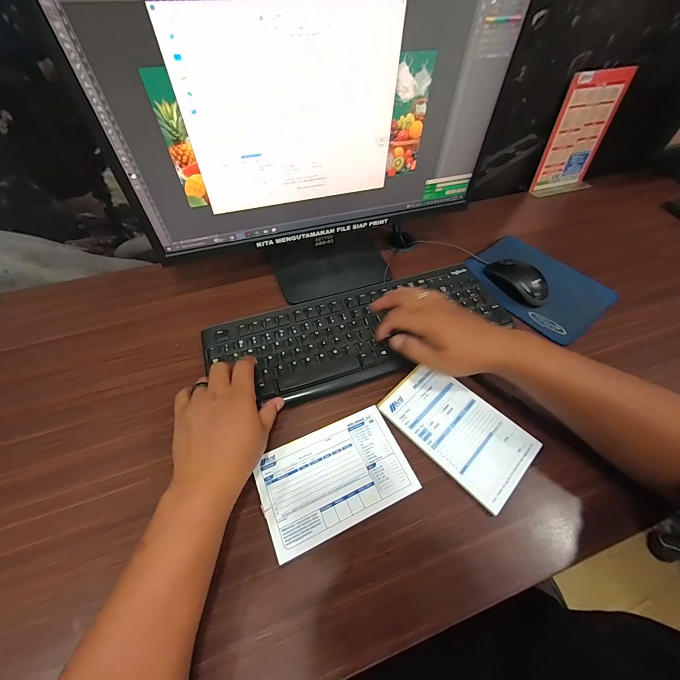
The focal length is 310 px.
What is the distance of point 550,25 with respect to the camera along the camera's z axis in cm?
50.6

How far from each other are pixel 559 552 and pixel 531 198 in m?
0.716

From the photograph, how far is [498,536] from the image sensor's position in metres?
0.313

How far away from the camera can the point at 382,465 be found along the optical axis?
1.173 ft

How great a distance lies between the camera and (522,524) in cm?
32.1

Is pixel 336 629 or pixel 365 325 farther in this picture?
pixel 365 325

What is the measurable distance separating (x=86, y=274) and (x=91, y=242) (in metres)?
0.070

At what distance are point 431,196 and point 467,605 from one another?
0.524m

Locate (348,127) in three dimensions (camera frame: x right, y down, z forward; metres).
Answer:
(0.011, -0.270, 0.398)

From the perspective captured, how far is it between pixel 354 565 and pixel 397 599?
47mm

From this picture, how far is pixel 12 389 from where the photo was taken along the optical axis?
1.331 ft

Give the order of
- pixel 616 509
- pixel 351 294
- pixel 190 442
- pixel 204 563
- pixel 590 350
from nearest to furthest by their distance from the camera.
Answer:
pixel 204 563
pixel 190 442
pixel 616 509
pixel 351 294
pixel 590 350

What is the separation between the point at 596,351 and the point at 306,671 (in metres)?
0.678

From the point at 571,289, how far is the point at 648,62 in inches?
21.95

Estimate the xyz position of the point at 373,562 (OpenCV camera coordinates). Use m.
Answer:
(0.032, 0.216, 0.304)

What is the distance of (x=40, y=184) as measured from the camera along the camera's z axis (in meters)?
0.444

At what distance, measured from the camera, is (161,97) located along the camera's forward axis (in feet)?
1.030

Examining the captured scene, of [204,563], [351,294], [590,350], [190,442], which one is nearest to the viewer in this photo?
[204,563]

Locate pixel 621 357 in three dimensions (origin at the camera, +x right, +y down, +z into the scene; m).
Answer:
(0.519, 0.031, 0.578)

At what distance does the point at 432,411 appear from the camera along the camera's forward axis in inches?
15.48

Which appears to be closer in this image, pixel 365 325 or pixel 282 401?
pixel 282 401

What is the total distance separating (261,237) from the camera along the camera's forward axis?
46.4cm

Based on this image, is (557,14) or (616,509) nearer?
(616,509)
